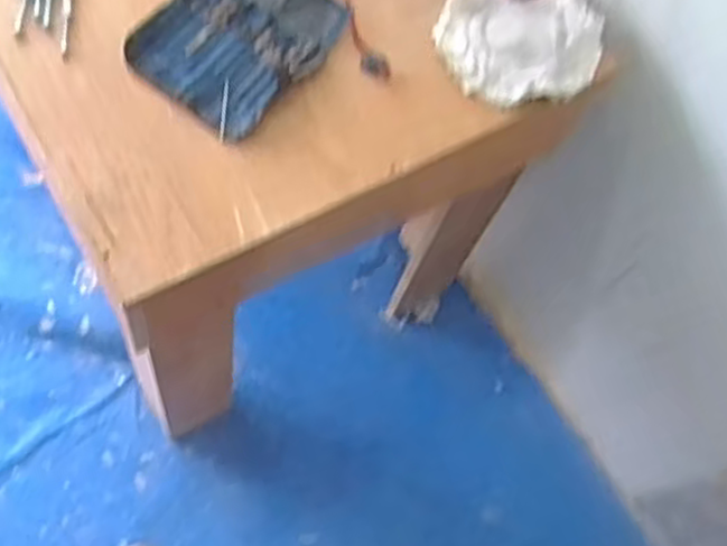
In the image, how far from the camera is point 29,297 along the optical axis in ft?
4.590

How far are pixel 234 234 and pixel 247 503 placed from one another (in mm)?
649

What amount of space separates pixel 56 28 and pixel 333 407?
2.539 feet

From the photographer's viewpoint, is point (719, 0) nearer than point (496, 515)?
Yes

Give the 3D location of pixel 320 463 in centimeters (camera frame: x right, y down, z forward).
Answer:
(-7.3, 32.0, 137.7)

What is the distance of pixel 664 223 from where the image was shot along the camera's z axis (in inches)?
44.85

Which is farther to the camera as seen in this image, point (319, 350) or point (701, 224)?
point (319, 350)

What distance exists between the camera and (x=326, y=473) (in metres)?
1.372

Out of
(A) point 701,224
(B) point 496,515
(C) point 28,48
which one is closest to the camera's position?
(C) point 28,48

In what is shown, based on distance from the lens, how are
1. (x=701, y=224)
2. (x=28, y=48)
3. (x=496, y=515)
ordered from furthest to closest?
(x=496, y=515)
(x=701, y=224)
(x=28, y=48)

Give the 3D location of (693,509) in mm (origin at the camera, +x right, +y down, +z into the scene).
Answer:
(480, 354, 1295)

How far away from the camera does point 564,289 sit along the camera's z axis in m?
1.361

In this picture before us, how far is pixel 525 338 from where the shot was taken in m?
1.476

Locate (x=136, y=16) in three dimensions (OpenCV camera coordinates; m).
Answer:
(-0.254, -0.282, 0.926)

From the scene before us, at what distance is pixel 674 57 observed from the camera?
1028mm

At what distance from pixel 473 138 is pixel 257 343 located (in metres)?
0.621

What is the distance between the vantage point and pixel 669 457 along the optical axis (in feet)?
4.230

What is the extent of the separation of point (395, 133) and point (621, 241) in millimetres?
467

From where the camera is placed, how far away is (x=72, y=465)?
131.0 cm

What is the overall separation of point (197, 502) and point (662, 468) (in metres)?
0.716

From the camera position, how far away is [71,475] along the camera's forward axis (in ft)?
4.272

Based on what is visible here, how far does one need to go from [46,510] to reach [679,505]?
3.246 feet

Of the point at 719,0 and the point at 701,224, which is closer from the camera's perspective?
the point at 719,0
